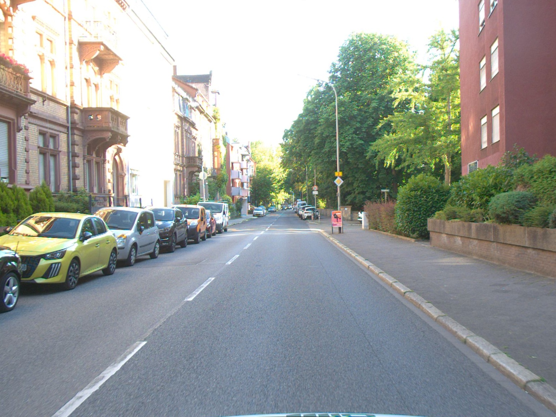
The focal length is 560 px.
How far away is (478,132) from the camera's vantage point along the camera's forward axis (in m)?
28.9

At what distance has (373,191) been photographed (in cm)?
5731

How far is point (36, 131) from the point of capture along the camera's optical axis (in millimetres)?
22598

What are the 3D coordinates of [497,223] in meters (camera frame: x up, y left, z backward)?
(-0.34, -5.29, -13.36)

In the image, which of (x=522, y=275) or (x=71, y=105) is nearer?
(x=522, y=275)

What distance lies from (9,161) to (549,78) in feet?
68.2

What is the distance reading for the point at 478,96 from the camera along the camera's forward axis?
94.0ft

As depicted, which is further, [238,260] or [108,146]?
[108,146]

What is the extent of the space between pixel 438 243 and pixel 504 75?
815 cm

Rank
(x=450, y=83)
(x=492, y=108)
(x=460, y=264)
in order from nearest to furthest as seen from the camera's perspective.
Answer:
(x=460, y=264) < (x=492, y=108) < (x=450, y=83)

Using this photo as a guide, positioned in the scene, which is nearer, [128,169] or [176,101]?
[128,169]

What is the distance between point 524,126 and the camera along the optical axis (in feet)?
73.3

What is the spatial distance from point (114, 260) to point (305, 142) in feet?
149

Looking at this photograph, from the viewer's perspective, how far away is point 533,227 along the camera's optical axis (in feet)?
37.5

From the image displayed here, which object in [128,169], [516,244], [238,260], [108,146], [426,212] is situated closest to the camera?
[516,244]

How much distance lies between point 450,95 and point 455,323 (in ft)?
130

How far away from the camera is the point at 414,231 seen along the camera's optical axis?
2287cm

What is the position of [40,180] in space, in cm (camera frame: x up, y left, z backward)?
(109, 957, -2306)

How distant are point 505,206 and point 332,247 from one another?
10522 mm

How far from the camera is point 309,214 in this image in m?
65.1

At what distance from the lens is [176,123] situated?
2012 inches

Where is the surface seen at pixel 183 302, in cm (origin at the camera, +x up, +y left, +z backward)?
(-145, 152, -913)

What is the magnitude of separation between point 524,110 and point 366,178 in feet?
111
